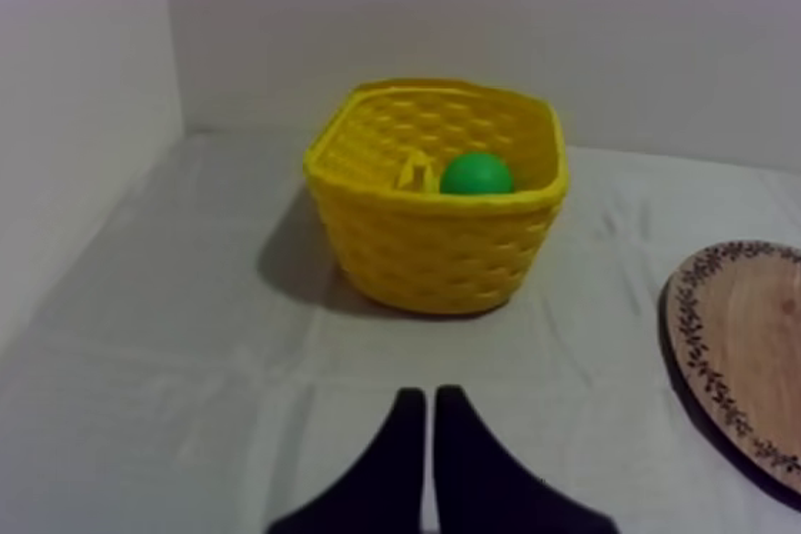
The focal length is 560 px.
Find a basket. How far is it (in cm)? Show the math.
Location: (430, 254)
Edges: (313, 197), (563, 197)
Size in the image = 563 - 313 = 250 px
Physical size ≈ 17.0 cm
Distance from the camera = focal length * physical size / size in the image = 560 * 17.0 / 250 = 38.1 cm
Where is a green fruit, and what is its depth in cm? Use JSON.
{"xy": [476, 176], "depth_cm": 47.9}
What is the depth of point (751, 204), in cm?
58.4
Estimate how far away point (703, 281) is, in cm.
45.3
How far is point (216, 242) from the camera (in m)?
0.512
